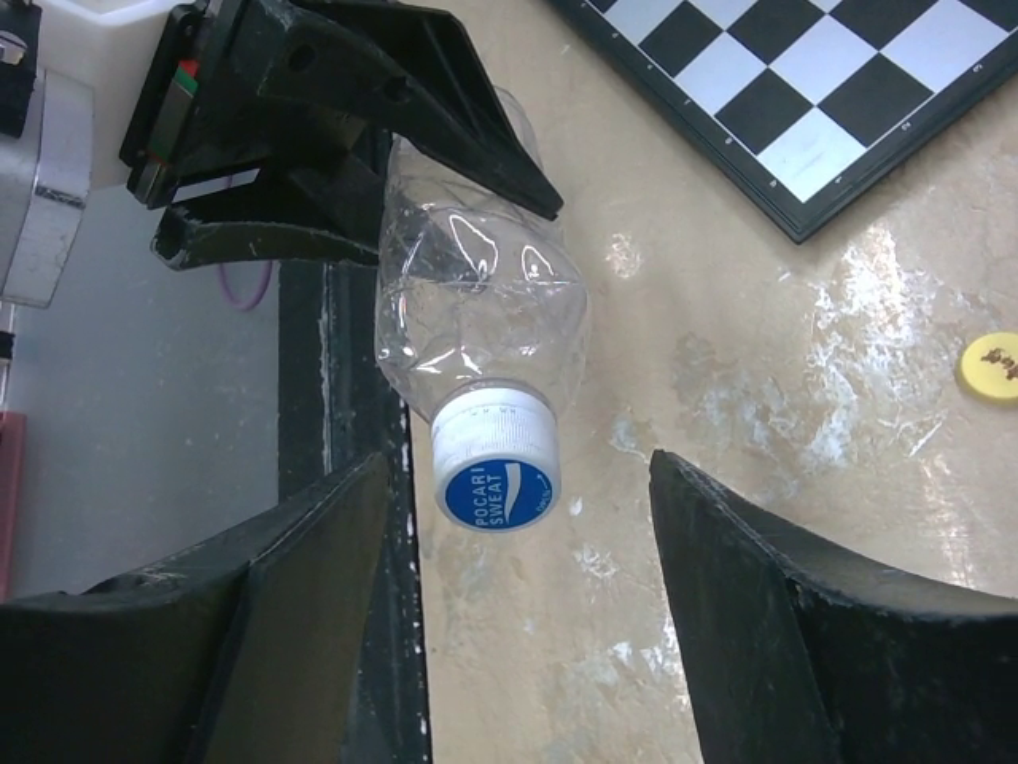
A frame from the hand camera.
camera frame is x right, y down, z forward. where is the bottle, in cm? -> (-1.1, -2.0, 17.1)
